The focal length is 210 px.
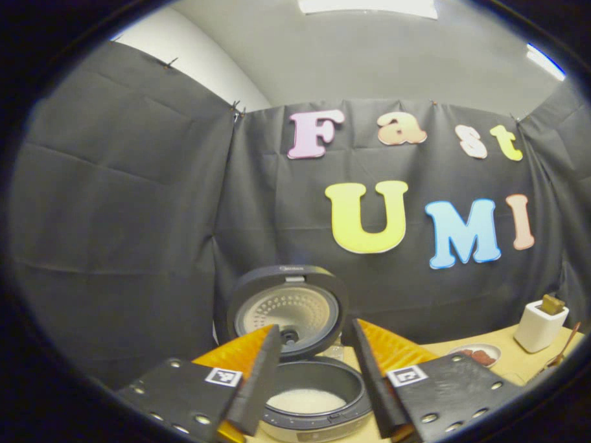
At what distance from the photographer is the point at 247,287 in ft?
1.069

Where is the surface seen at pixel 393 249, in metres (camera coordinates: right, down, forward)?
(0.385, 0.126, 0.746)

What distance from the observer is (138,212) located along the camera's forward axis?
636mm

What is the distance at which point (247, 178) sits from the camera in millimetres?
1051

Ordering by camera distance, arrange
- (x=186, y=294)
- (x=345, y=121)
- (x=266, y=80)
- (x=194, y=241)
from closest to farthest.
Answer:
1. (x=186, y=294)
2. (x=194, y=241)
3. (x=345, y=121)
4. (x=266, y=80)

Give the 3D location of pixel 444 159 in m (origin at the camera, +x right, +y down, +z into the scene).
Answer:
(0.717, -0.349, 0.776)

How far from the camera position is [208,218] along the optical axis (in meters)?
0.978

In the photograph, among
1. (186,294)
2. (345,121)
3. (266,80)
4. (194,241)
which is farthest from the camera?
(266,80)

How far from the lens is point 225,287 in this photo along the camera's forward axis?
907mm

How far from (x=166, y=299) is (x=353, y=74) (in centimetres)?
291.1

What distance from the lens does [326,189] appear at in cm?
90.1

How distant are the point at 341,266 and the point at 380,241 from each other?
191 millimetres

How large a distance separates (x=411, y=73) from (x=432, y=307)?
2.608 metres

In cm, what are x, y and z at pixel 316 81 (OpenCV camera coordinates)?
(22.0, -207.8, 211.4)

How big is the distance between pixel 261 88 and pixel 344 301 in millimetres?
3201

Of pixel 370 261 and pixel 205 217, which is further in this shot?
pixel 205 217

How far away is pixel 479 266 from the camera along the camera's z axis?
619 millimetres

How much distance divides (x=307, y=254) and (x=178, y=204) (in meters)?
0.622

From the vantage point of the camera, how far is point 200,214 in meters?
0.936

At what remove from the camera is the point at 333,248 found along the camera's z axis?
2.678 ft

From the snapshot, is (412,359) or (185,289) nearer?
(412,359)

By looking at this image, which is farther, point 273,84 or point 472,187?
point 273,84

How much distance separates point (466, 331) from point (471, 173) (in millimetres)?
866
